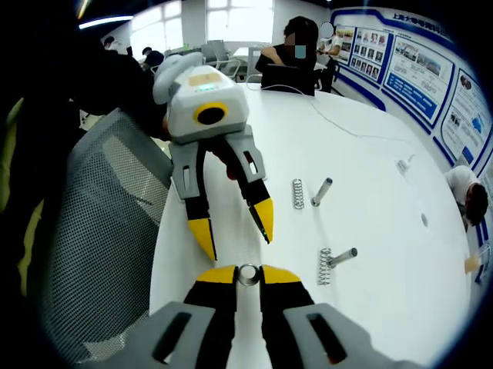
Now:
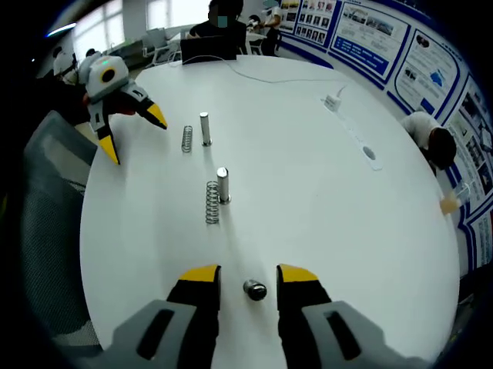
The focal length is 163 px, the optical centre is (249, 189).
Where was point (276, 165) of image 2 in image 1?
[367, 235]
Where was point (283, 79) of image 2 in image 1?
[362, 131]
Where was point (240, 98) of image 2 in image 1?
[334, 151]
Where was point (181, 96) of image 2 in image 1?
[275, 133]
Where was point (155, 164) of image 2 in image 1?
hidden
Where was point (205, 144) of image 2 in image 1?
[313, 204]
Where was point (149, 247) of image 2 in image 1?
[257, 304]
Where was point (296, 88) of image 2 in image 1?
[374, 143]
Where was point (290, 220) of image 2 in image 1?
[371, 284]
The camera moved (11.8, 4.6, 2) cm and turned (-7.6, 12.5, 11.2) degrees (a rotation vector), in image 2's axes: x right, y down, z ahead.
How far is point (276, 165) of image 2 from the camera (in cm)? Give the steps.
In image 1: (367, 235)
Lens distortion: too large to triangulate
Depth ~ 24.1 cm
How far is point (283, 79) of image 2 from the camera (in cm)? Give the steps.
In image 1: (362, 131)
Lens distortion: too large to triangulate
Depth ~ 43.3 cm
